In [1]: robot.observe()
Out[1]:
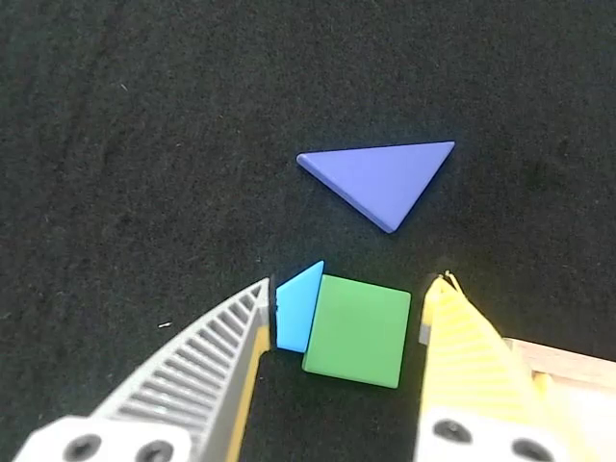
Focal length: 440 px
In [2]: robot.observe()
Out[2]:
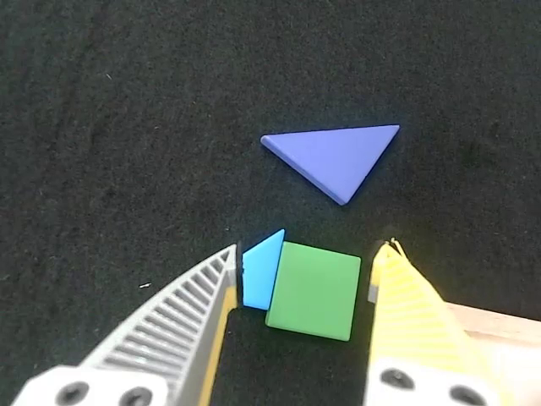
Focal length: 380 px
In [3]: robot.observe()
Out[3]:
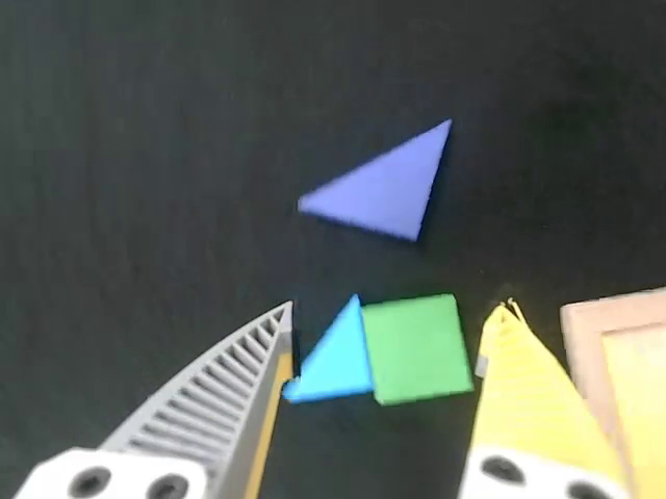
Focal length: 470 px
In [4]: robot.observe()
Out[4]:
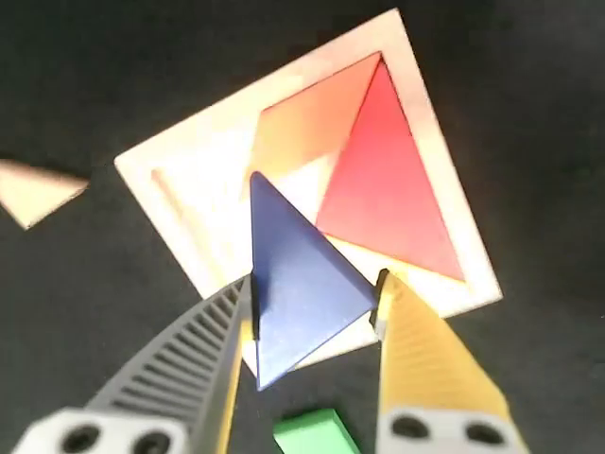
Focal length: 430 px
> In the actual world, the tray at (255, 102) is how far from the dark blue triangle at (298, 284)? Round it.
Approximately 8 centimeters
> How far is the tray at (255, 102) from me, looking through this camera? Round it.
Approximately 16 centimeters
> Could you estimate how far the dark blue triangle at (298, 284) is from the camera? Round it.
Approximately 12 centimeters
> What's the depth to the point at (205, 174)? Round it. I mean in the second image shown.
Approximately 17 centimeters
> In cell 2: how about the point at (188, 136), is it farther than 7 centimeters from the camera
Yes
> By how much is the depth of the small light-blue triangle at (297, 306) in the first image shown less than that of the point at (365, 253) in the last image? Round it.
3 centimeters
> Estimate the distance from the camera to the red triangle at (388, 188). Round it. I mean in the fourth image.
Approximately 17 centimeters
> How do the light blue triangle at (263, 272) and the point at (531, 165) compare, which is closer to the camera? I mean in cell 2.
The light blue triangle at (263, 272)
